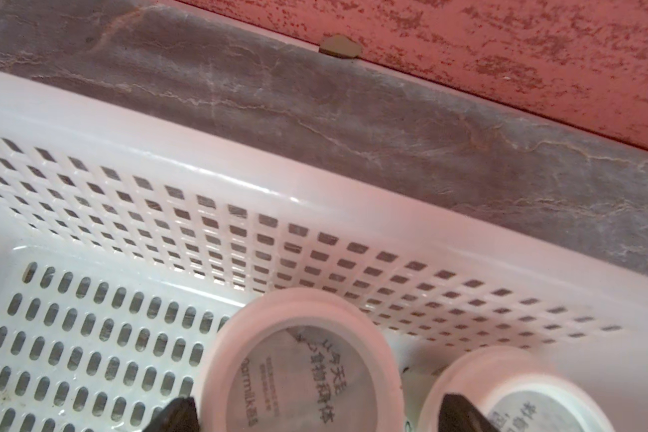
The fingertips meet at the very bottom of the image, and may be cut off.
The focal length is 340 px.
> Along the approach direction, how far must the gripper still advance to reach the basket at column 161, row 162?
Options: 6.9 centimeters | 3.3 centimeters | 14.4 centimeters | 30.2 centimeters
3.3 centimeters
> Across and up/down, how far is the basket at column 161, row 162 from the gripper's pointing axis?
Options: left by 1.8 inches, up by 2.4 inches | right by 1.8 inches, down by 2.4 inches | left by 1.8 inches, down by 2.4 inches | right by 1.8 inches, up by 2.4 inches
left by 1.8 inches, up by 2.4 inches
